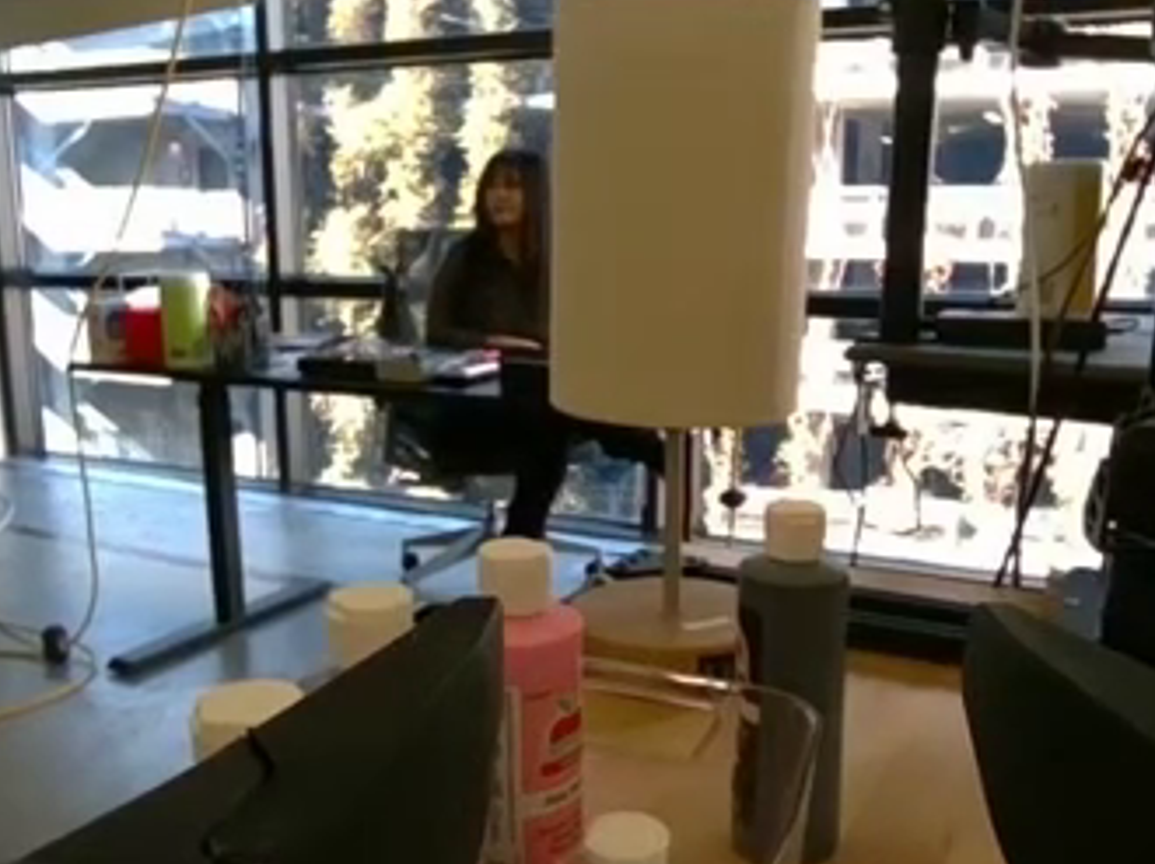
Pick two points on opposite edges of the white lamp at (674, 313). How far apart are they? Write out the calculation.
Real size ≈ 14.9 cm
Opposite edges: (550, 312), (802, 316)
Size in the image = √((802 − 550)² + (316 − 312)²) = 252 px
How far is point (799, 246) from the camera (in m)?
0.658
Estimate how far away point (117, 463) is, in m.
4.493
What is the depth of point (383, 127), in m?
3.792
